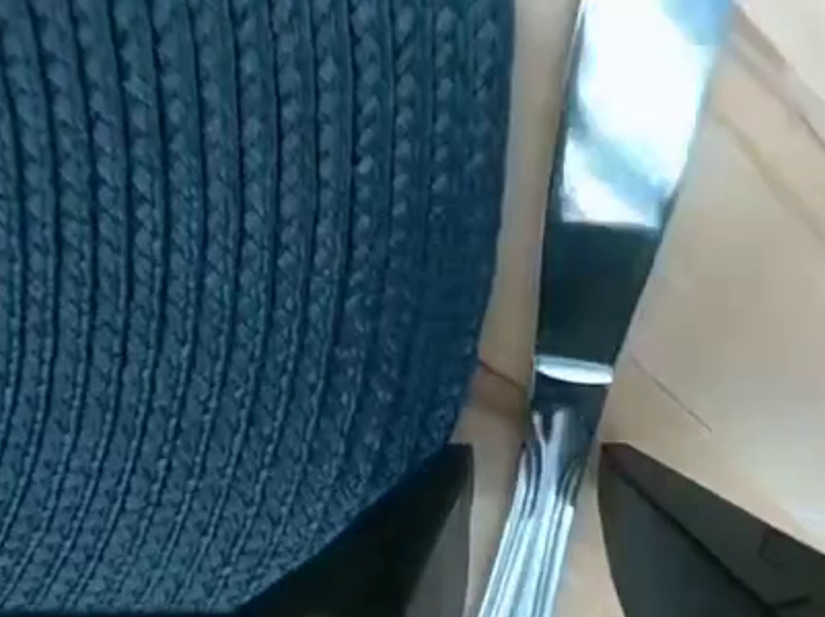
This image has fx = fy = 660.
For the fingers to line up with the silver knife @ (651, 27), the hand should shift 12 mm to the right.
